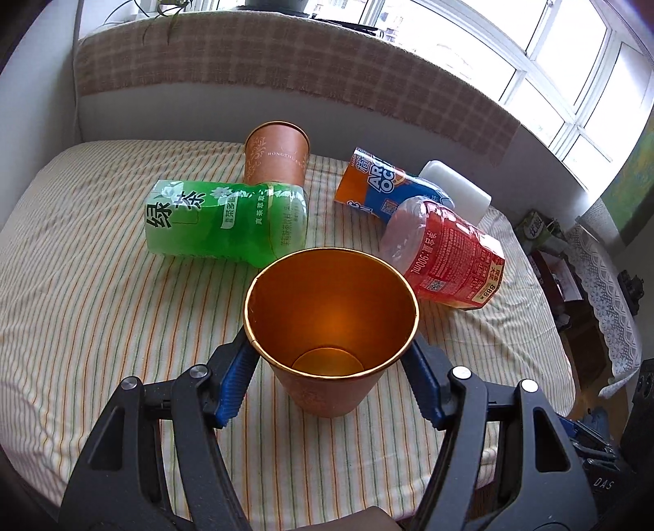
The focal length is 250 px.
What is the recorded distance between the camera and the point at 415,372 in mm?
85

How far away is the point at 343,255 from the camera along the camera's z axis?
0.12m

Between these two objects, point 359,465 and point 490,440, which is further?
point 490,440

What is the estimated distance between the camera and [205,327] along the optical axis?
0.16 m

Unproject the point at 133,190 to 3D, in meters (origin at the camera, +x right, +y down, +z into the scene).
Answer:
(-0.212, -0.075, 0.207)

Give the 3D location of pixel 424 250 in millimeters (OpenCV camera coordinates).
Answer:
(66, -6, 166)

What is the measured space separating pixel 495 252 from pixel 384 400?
5.92 inches

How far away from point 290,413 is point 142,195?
248 mm

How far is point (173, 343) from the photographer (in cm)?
14.2

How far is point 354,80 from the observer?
1.091 ft

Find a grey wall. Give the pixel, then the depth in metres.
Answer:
(171,119), 0.332 metres

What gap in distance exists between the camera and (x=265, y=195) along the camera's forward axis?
160 millimetres

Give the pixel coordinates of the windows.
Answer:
[572,61]

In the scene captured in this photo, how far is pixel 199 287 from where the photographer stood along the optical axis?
17.3 cm

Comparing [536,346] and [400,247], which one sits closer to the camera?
[400,247]

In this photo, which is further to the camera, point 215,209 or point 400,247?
point 400,247

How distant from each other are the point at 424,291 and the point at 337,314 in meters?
0.08

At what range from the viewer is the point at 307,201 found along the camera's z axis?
26.6cm
